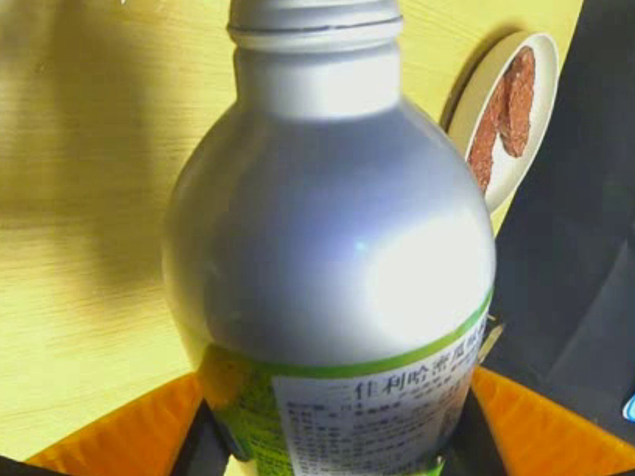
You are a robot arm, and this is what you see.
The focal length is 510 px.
**Between the surface at (x=620, y=240) and the bottle located at (x=329, y=243), which is at greater depth?**
The surface at (x=620, y=240).

**How far away from the viewer does the surface at (x=284, y=325) sit?**
7.9 cm.

**Check whether the distance from the camera to the surface at (x=495, y=417) exceeds 6 cm. Answer yes or no.**
Yes.

**Depth reading at the surface at (x=47, y=59)?**
18.1 cm.

**Please estimate how far the surface at (x=47, y=59) lies from the bottle located at (x=329, y=243).**
17.8 cm.

**closer to camera: the surface at (x=357, y=420) or the surface at (x=129, y=391)?**
The surface at (x=357, y=420).

